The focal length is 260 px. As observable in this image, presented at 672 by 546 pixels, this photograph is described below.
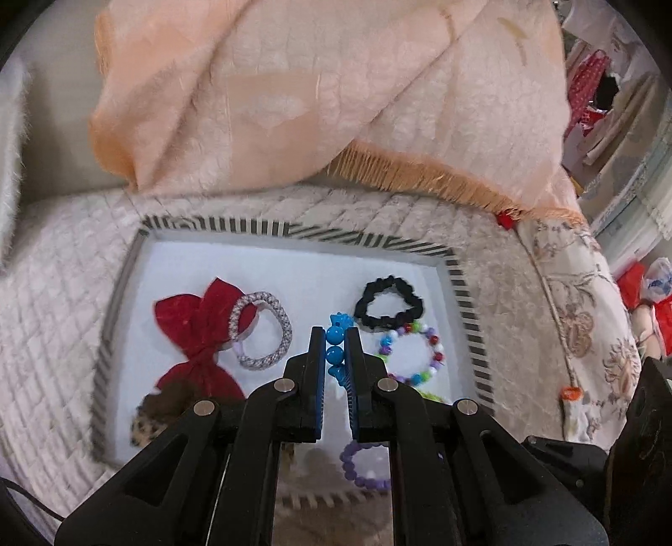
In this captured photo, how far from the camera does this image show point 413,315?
0.773 feet

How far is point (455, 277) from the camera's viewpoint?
10.25 inches

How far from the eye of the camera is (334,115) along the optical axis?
22.7 centimetres

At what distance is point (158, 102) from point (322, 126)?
0.586 ft

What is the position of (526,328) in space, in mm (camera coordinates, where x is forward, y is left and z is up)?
(288, -276, -75)

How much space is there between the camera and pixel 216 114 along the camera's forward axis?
0.724ft

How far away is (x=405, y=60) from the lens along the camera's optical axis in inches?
7.39

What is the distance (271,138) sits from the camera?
244 millimetres

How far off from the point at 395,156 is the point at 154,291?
11.78 inches

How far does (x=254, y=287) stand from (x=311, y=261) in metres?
0.06

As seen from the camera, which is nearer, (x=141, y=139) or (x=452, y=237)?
(x=141, y=139)

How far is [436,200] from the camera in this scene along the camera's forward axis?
0.38 m

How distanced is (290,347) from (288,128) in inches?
8.44

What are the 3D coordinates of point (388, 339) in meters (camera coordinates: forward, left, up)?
(0.225, -0.050, -0.058)

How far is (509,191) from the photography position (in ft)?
1.25

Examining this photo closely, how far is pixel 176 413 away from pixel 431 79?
0.37 metres

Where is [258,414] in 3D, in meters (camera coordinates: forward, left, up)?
(0.066, 0.022, -0.040)

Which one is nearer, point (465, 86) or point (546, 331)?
point (465, 86)

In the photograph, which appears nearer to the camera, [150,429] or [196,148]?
[150,429]

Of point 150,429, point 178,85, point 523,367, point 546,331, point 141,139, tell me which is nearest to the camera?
point 150,429

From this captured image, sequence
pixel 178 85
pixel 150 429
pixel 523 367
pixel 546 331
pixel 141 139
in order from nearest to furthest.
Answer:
1. pixel 150 429
2. pixel 178 85
3. pixel 141 139
4. pixel 523 367
5. pixel 546 331

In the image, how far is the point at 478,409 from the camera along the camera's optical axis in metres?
0.06

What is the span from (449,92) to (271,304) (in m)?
0.30
